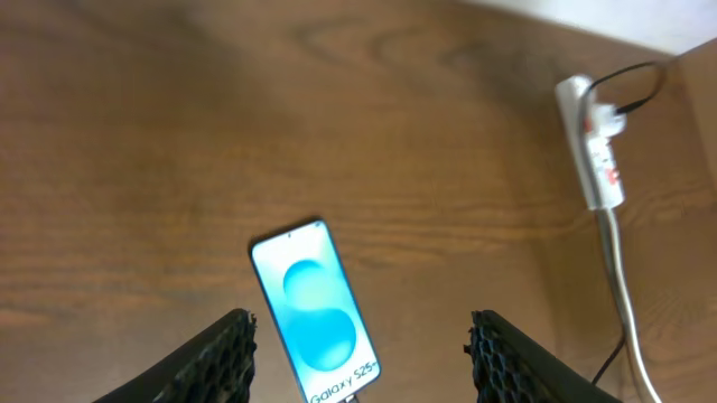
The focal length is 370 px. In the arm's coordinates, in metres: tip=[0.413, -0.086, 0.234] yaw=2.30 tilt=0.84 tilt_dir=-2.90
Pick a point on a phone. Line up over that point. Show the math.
Phone: pixel (295, 256)
Where the gripper would land: (228, 308)
Error right in the image ≈ 0.051 m
Error up in the image ≈ 0.045 m
Image right, in the arm's axes = (cos(yaw), sin(yaw)) = (cos(2.30), sin(2.30)) = (-0.666, 0.746)
Image up, in the arm's axes = (-sin(yaw), cos(yaw)) = (-0.746, -0.666)
Move = error right × image right + error up × image up = 0.051 × (-0.666, 0.746) + 0.045 × (-0.746, -0.666) = (-0.068, 0.008) m
Target = tip + move = (0.413, -0.086) + (-0.068, 0.008) = (0.345, -0.078) m
Distance to move = √((-0.068)² + 0.008²) = 0.068 m
Lined up to begin with (within 0.02 m)? 0.068 ≥ 0.02, so no
